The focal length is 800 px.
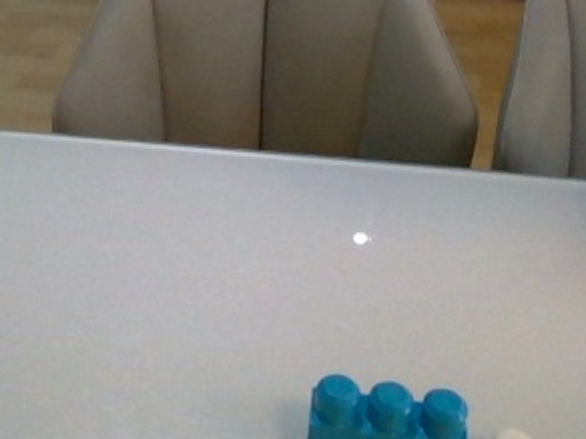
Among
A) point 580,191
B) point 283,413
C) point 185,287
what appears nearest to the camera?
point 283,413

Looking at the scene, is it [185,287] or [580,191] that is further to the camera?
[580,191]

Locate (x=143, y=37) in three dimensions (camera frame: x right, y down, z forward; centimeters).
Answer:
(-16.9, -20.6, 88.4)

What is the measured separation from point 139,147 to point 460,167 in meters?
0.359

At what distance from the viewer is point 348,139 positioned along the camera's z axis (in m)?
0.956

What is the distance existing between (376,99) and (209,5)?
0.219 metres

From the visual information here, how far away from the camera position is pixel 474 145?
3.000 feet

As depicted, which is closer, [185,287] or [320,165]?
[185,287]

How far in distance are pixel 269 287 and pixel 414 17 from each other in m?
0.380

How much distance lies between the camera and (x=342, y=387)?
0.494 meters

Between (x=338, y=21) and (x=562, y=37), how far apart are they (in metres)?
0.246

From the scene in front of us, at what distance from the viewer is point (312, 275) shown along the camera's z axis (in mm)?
695

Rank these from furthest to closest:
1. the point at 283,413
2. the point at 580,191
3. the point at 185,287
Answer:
the point at 580,191, the point at 185,287, the point at 283,413

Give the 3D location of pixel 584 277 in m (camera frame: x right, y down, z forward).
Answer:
(0.254, 0.049, 0.727)

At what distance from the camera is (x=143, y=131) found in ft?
2.995

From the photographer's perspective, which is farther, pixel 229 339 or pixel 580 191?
pixel 580 191

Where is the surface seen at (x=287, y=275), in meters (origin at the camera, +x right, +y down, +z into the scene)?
(-0.005, 0.047, 0.692)

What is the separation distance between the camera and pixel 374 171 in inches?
33.41

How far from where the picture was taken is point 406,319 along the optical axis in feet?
2.153

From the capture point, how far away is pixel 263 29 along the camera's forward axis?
0.915m

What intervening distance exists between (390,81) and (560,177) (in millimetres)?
209

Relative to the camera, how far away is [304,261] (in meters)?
0.711

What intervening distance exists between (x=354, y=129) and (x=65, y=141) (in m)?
0.334
